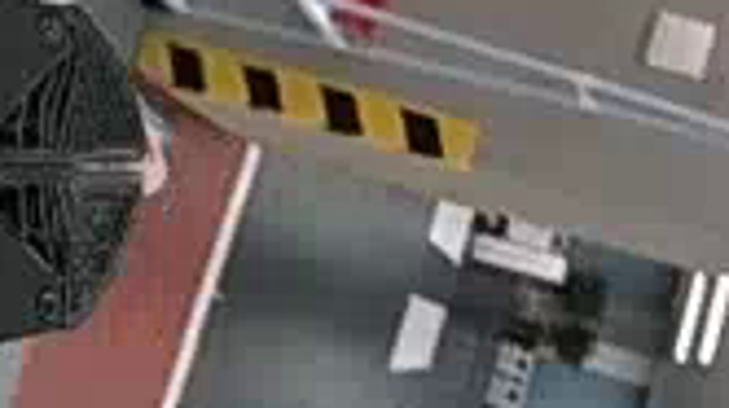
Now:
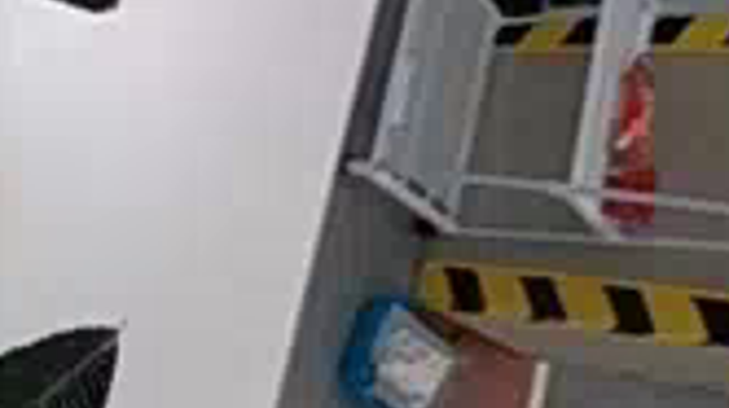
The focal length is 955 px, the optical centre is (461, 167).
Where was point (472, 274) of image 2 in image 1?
[195, 55]
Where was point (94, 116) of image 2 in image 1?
out of view
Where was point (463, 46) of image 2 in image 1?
out of view
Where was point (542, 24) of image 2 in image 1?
out of view
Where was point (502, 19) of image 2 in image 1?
out of view
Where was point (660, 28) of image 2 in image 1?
out of view
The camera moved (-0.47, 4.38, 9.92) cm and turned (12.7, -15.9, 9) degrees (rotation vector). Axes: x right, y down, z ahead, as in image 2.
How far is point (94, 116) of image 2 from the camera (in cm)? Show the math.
In image 1: out of view, so can't triangulate
Depth ≈ 32.1 cm
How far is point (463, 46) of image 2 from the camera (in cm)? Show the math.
In image 1: out of view, so can't triangulate
Depth ≈ 215.6 cm
